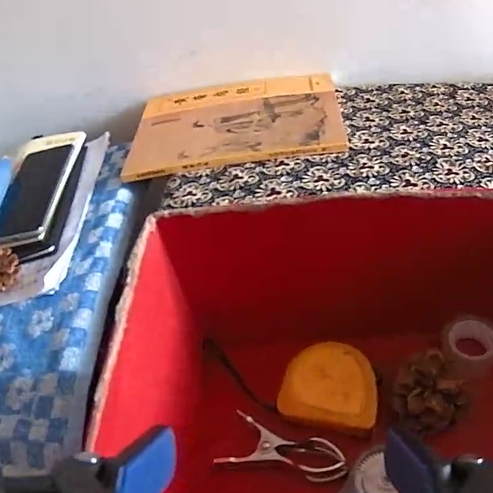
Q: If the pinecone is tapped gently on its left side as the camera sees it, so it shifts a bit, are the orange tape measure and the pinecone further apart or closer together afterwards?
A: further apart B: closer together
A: A
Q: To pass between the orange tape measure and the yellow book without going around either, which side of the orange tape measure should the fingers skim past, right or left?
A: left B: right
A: A
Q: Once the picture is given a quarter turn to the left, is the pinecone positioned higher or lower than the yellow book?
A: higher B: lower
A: A
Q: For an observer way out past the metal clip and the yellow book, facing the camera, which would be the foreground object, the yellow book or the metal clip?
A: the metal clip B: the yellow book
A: B
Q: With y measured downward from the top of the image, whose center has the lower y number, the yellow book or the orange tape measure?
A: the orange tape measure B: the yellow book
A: B
